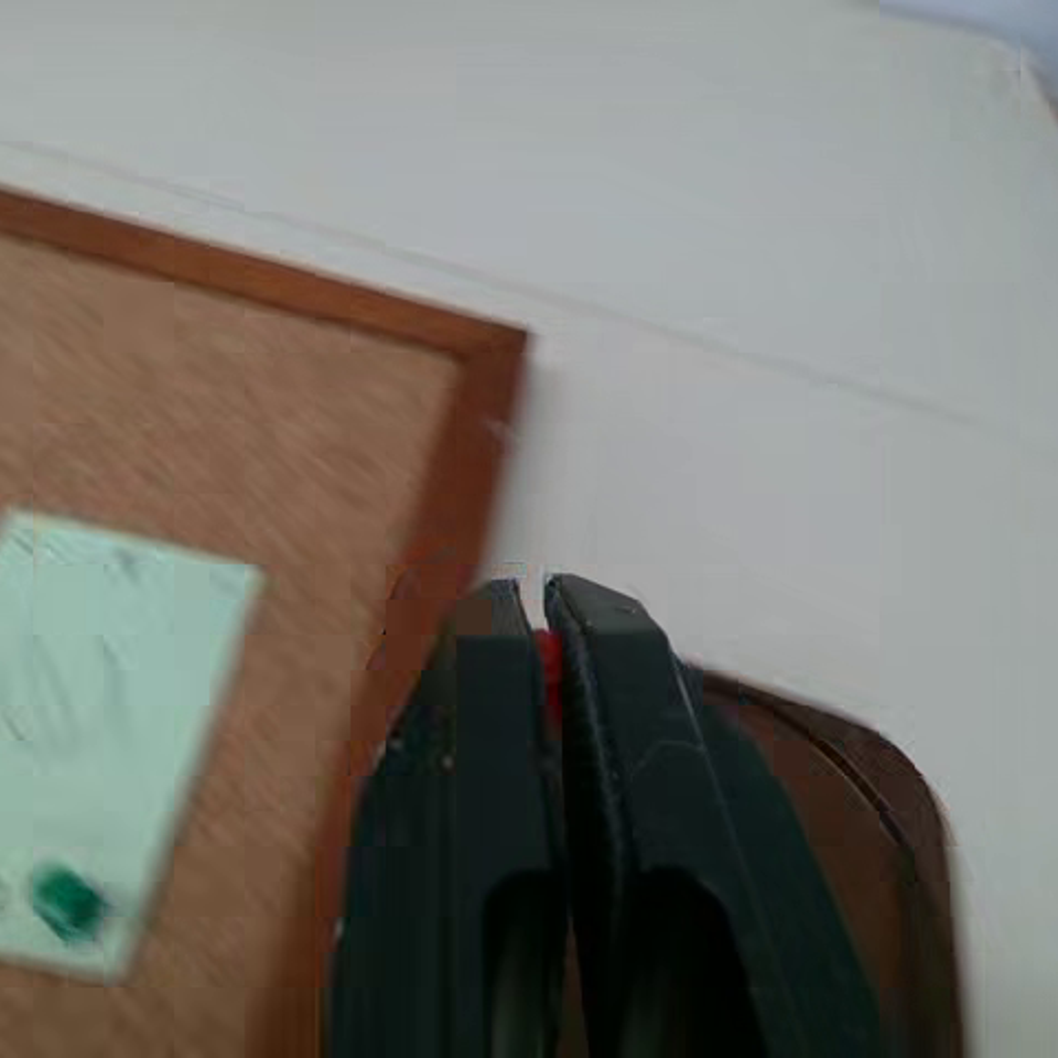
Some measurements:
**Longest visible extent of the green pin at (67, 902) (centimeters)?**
1.3 centimeters

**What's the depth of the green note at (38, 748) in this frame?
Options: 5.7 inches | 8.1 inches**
5.7 inches

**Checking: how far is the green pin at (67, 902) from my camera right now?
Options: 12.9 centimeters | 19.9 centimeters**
12.9 centimeters

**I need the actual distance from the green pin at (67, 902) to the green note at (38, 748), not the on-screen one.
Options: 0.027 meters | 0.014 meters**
0.027 meters

